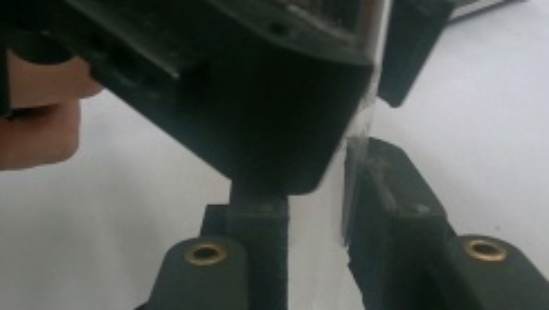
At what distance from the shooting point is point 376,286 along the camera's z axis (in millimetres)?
81

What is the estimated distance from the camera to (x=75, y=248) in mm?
229

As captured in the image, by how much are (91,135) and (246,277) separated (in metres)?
0.249

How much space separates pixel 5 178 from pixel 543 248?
273 millimetres

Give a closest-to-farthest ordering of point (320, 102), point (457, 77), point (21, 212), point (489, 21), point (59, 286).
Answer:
point (320, 102) → point (59, 286) → point (21, 212) → point (457, 77) → point (489, 21)

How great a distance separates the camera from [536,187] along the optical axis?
0.227m

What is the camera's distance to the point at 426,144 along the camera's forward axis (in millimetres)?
256

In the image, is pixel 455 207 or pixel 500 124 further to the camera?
pixel 500 124

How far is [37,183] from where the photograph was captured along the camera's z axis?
0.874 ft

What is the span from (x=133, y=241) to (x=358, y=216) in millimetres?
164

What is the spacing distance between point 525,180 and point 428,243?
182 millimetres

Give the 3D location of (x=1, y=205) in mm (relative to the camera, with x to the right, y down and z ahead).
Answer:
(-143, 27, 256)

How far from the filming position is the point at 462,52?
317mm

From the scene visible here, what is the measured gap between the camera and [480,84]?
29.1cm

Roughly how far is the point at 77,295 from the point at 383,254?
17.3cm

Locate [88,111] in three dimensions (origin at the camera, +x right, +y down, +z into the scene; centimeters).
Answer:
(-11.7, -2.7, 31.1)

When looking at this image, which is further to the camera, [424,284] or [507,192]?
[507,192]

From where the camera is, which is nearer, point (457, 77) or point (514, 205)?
point (514, 205)

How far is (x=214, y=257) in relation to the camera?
7.3 centimetres

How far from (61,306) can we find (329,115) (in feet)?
0.612

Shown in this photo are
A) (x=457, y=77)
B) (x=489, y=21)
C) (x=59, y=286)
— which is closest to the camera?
(x=59, y=286)

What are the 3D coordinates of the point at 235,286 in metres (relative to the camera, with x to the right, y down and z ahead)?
(-0.005, 0.018, 0.065)

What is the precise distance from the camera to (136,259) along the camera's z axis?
0.220m
